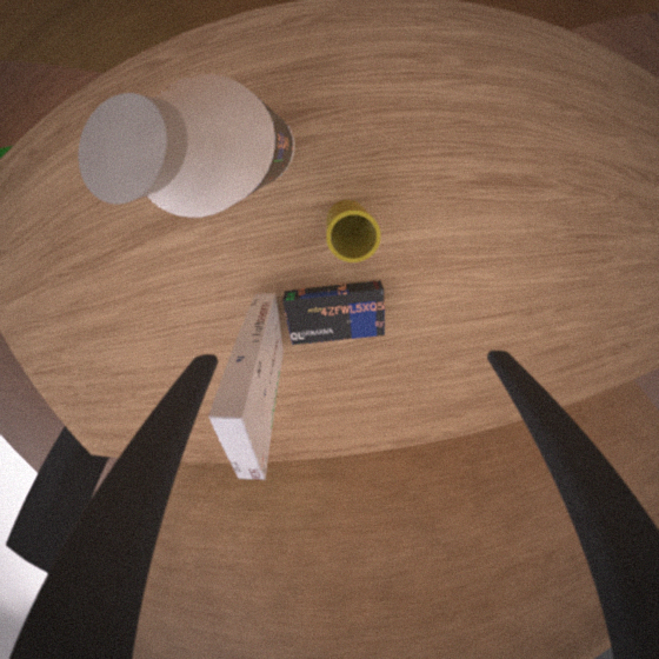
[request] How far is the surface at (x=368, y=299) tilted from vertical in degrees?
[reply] 90
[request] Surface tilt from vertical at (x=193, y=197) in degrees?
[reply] 28
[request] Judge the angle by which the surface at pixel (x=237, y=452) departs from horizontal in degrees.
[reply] 0
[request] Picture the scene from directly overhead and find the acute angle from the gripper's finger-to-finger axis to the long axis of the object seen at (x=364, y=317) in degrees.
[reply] 6
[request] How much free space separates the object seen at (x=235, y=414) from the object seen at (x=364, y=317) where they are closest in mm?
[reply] 9
